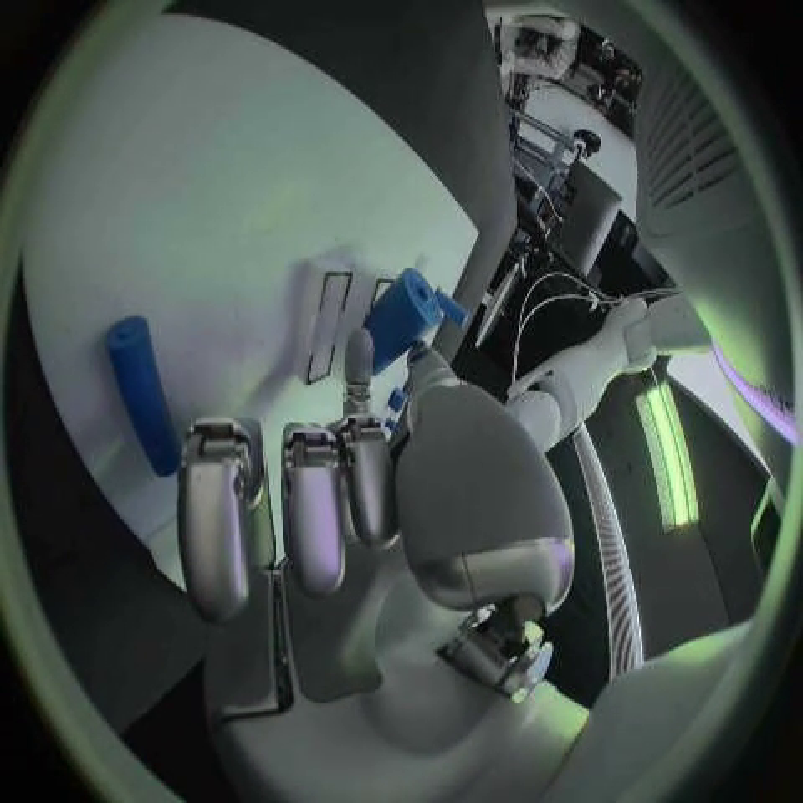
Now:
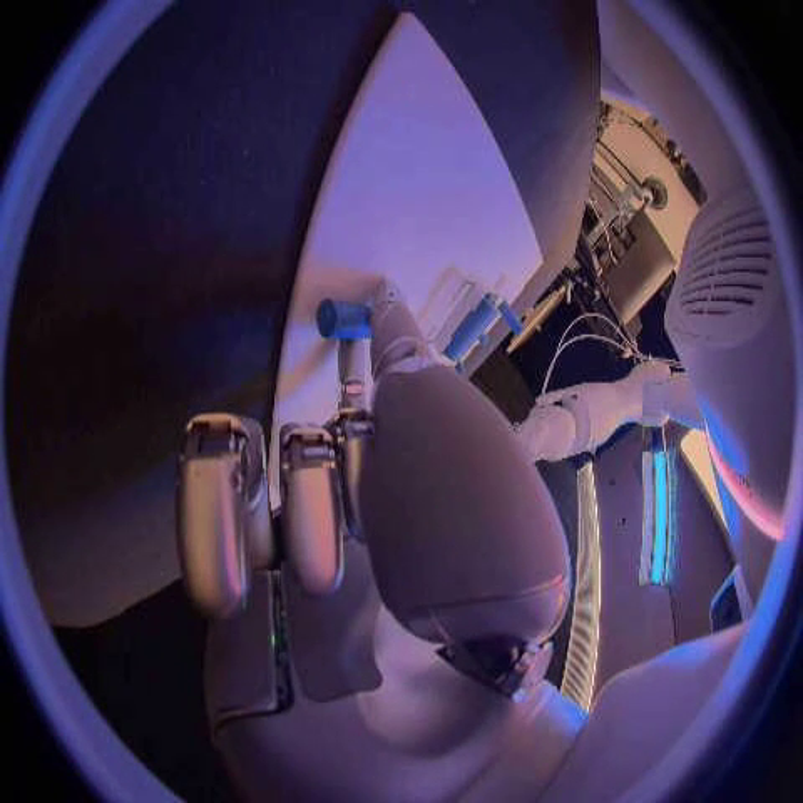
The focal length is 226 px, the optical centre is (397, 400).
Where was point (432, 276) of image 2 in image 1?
[275, 292]
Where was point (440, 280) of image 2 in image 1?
[297, 292]
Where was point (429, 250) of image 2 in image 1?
[237, 256]
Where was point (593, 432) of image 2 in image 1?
[579, 404]
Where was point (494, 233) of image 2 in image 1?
[370, 197]
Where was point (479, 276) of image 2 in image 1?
[376, 268]
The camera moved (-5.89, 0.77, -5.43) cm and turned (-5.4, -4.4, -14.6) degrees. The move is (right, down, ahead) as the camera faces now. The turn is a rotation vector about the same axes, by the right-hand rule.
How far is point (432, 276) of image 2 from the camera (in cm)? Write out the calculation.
Match in image 1: (275, 292)
Lens distortion: too large to triangulate
Depth by eye ≈ 14.1 cm
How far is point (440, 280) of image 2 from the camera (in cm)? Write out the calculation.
Match in image 1: (297, 292)
Lens distortion: too large to triangulate
Depth by eye ≈ 15.1 cm
